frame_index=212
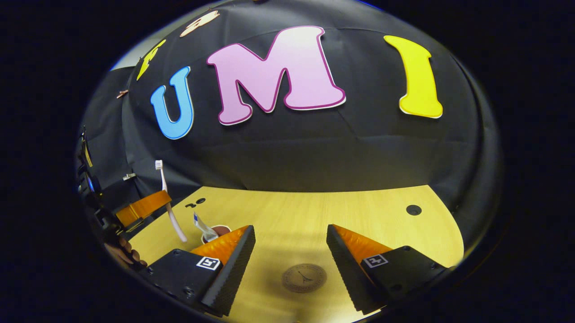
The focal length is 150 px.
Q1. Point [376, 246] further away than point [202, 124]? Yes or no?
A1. no

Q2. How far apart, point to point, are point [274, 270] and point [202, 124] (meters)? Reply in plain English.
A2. The distance is about 0.538 metres.

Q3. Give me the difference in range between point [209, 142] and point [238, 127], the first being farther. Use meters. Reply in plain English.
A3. Point [209, 142] is farther by 0.064 metres.

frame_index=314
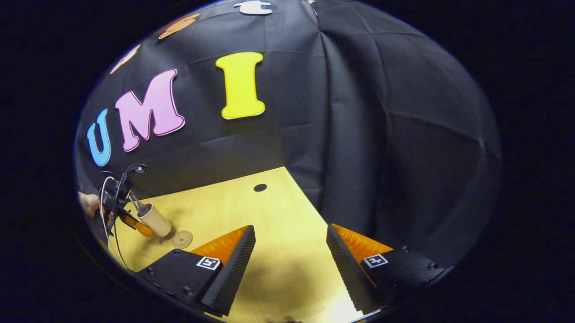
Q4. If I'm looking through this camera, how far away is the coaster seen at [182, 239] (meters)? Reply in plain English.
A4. Roughly 0.295 metres from the viewpoint.

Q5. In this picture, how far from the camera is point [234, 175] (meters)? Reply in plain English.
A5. Roughly 0.629 metres from the viewpoint.

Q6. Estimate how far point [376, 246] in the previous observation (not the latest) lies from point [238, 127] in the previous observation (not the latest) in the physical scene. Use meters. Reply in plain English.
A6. About 0.444 metres.

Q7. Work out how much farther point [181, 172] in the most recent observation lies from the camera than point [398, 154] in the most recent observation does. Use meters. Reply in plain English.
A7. It's 0.184 metres deeper.

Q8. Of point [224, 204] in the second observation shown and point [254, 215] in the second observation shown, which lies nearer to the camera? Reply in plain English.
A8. It's point [254, 215] in the second observation shown.

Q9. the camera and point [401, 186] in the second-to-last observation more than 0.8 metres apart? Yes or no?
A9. no

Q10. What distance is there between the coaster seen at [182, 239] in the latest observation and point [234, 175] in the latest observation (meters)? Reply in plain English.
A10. The distance is about 0.399 metres.

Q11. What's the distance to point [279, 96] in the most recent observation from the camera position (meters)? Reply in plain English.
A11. Approximately 0.490 metres.

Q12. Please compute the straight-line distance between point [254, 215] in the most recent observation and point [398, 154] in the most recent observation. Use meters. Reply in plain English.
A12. About 0.482 metres apart.

